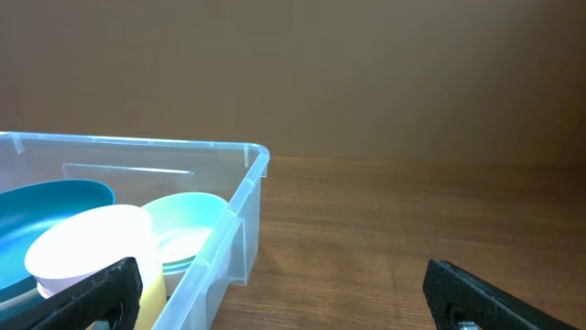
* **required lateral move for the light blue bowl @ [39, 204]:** left
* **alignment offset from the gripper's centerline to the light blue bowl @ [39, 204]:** 321 mm left / 132 mm down
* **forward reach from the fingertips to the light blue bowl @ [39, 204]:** 246 mm
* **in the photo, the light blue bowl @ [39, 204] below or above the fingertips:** above
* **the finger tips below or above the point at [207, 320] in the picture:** above
